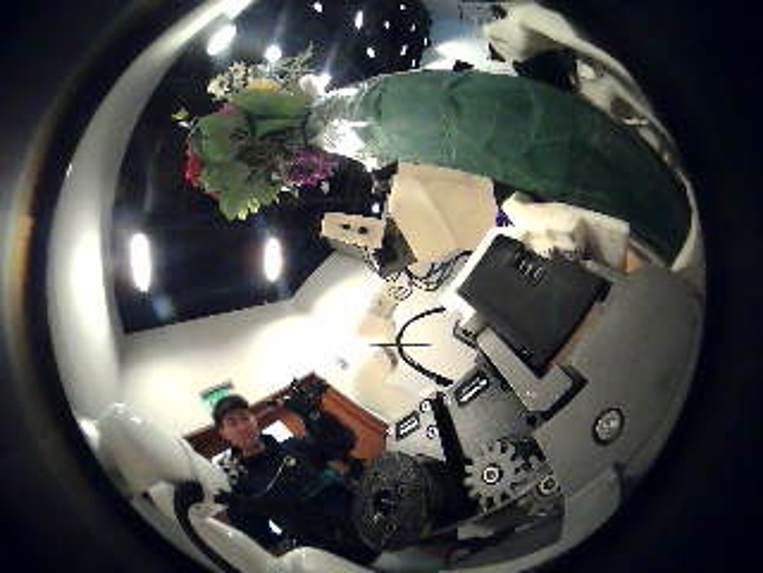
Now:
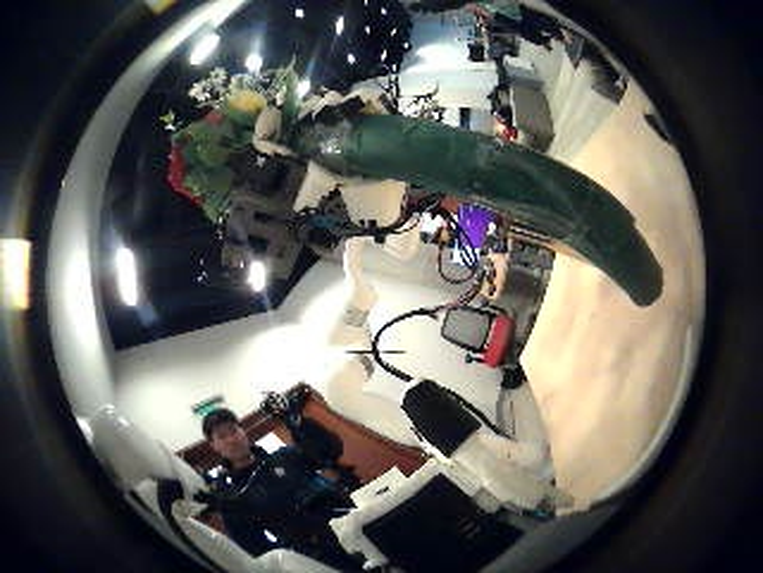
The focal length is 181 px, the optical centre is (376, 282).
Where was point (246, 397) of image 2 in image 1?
[259, 384]
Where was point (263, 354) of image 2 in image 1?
[277, 342]
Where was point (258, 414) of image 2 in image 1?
[269, 401]
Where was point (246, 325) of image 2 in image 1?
[262, 313]
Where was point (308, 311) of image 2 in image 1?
[325, 301]
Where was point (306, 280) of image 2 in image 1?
[321, 271]
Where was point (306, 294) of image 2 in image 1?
[322, 285]
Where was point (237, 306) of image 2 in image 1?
[252, 294]
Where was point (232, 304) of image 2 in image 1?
[247, 291]
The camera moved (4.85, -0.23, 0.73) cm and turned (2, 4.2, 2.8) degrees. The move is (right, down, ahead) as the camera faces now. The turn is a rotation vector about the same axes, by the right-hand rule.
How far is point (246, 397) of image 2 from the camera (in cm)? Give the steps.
Same point in image 1: (259, 384)
Lens distortion: too large to triangulate
Depth by eye ≈ 136.1 cm
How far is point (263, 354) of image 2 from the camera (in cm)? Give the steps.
Same point in image 1: (277, 342)
Lens distortion: too large to triangulate
Depth by eye ≈ 197.3 cm
